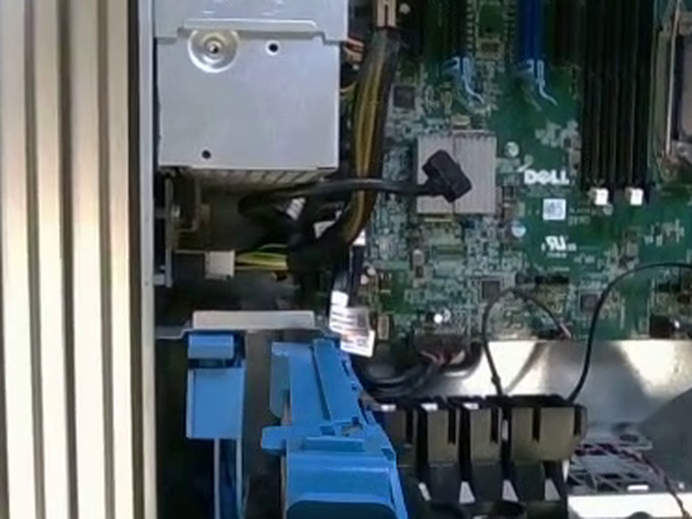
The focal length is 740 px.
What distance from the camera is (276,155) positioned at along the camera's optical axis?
0.838ft

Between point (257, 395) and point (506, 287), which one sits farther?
point (506, 287)

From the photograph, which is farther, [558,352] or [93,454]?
[558,352]

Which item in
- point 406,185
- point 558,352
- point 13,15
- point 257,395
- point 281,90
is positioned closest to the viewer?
point 281,90

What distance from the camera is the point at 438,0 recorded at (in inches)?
16.19

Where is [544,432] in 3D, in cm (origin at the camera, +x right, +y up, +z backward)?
(9.4, -8.3, -35.6)

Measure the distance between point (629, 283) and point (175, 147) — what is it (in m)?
0.301

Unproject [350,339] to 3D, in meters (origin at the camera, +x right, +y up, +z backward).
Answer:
(0.002, -0.039, -0.354)

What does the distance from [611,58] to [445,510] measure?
268mm

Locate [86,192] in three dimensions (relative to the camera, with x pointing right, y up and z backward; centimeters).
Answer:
(-14.8, 3.8, -40.7)

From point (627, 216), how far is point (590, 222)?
23 mm

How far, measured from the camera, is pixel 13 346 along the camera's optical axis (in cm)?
40.4

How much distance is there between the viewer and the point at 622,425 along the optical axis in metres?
0.453

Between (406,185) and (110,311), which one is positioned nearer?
(406,185)

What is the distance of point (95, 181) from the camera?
0.408m

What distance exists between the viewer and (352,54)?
371mm

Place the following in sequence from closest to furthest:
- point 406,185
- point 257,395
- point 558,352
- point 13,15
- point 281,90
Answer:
point 281,90 < point 257,395 < point 406,185 < point 13,15 < point 558,352

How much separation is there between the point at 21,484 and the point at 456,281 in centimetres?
28.0

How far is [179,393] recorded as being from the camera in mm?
277

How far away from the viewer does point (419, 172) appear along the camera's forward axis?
409mm

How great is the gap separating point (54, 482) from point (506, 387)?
0.895 feet

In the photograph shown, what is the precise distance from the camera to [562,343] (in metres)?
0.442

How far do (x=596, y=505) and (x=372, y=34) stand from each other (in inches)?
9.60
